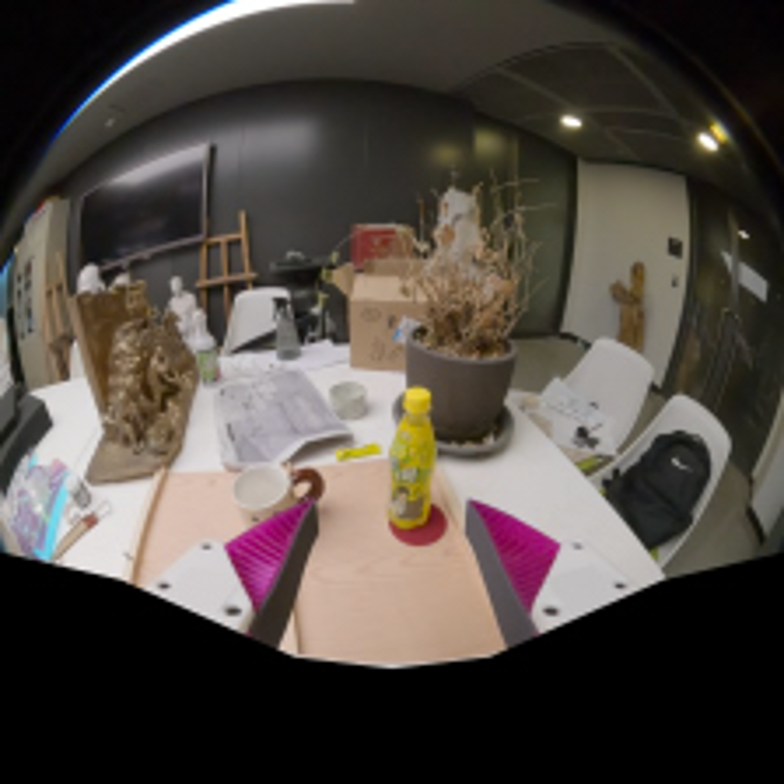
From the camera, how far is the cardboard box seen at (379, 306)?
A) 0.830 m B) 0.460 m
A)
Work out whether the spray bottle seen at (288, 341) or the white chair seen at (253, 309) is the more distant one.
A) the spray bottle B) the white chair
B)
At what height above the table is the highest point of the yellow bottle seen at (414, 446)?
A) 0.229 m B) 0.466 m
A)
